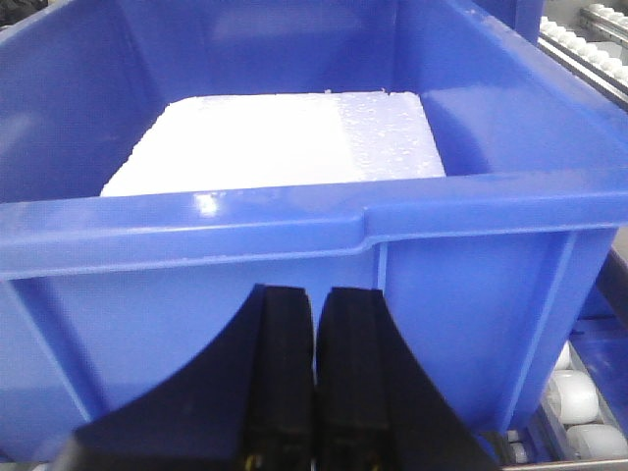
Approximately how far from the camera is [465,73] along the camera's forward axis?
1.136 feet

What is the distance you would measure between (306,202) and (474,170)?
202 millimetres

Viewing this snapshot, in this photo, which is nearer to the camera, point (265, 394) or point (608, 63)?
point (265, 394)

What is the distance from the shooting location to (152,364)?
0.737 ft

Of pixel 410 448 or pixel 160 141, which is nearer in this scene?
pixel 410 448

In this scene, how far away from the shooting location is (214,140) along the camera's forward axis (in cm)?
43.3

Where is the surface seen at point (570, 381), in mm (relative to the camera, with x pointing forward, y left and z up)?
(297, -162, -101)

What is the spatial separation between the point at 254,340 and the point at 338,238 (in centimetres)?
8.0

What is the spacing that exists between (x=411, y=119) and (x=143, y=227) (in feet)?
1.072

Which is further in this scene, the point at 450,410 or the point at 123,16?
the point at 123,16

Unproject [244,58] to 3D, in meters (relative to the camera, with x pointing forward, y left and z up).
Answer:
(0.582, 0.069, 0.186)

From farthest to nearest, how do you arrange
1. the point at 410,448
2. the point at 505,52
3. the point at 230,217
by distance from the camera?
the point at 505,52 → the point at 230,217 → the point at 410,448

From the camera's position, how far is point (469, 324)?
8.68 inches

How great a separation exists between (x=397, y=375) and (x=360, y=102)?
41.5 cm

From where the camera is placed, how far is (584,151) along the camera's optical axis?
20.8 centimetres

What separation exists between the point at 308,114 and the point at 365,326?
0.383 m

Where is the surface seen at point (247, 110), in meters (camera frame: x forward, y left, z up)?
(0.485, 0.054, 0.103)

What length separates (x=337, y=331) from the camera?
0.321ft

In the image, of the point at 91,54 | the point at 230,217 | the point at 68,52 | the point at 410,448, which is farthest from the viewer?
the point at 91,54

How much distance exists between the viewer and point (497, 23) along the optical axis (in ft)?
1.064

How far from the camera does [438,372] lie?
24.0cm

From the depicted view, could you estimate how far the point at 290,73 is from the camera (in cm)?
59.1

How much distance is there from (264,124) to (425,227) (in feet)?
0.992
